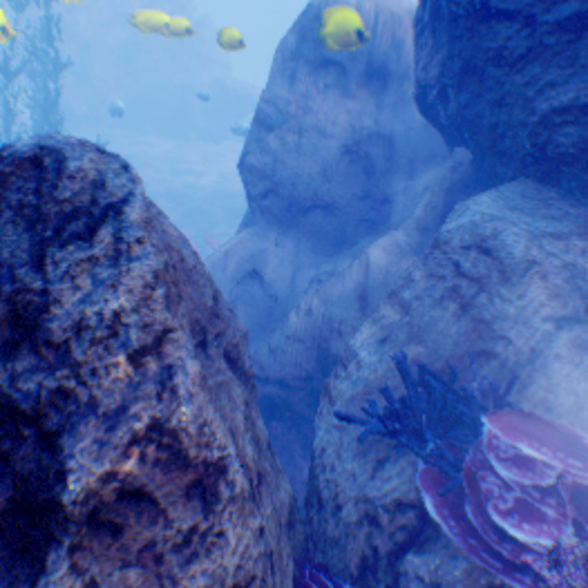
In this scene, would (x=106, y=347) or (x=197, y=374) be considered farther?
(x=197, y=374)

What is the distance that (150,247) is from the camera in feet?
10.4

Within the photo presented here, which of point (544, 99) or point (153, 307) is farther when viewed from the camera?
point (544, 99)

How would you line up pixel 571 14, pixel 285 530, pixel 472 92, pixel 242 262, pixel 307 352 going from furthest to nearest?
pixel 242 262, pixel 307 352, pixel 472 92, pixel 571 14, pixel 285 530

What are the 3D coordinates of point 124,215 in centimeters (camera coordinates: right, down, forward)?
(-74, -35, 313)

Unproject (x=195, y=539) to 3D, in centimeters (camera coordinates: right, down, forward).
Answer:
(-42, 105, 319)

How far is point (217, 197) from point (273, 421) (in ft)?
56.1

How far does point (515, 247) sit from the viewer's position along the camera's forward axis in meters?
5.62

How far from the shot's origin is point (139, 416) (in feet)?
10.00

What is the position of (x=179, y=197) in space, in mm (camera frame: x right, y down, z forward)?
(-3896, -3383, 24446)

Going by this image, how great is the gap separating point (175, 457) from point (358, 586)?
6.15 ft

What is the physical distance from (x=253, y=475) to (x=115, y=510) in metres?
0.95

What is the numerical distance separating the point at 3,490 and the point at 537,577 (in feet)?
8.76

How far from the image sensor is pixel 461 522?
421cm

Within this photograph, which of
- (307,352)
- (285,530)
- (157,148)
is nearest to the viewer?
(285,530)

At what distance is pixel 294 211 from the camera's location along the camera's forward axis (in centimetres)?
1105

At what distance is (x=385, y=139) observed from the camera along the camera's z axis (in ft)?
34.6

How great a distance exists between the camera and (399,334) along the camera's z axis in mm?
5676

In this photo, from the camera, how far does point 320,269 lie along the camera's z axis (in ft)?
34.2

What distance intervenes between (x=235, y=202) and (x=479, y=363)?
19664mm

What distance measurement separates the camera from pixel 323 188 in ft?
35.2

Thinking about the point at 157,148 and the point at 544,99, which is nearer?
the point at 544,99

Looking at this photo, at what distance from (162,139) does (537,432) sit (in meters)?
30.9
